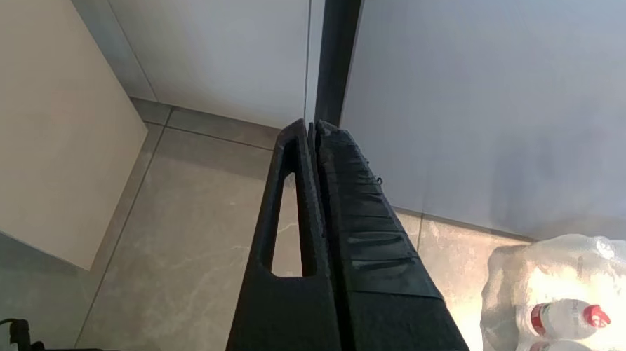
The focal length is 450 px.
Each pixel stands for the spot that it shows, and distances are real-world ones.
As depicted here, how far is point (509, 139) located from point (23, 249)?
918 millimetres

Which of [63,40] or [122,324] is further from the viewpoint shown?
[122,324]

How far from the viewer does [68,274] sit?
877mm

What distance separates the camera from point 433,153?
66.5 cm

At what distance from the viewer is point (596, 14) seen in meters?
0.362

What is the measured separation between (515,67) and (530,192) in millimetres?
322

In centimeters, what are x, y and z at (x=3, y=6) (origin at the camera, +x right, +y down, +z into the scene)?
(-33.9, -18.5, 45.7)

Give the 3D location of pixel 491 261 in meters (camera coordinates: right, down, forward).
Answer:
(0.352, 0.170, 0.934)

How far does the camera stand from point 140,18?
2.159 ft

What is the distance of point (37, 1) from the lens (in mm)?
507

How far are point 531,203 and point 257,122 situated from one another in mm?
507

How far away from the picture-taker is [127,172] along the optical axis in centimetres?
89.1

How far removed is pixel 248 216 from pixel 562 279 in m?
0.579

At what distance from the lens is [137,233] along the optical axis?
2.954ft

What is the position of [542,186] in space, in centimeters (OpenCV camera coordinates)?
(32.9, 1.5, 67.7)

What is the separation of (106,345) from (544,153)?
2.689 ft

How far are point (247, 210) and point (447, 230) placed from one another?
409 mm

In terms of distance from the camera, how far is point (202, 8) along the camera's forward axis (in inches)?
23.58

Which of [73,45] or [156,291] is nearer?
[73,45]

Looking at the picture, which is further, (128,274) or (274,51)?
(128,274)

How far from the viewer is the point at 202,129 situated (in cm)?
95.7
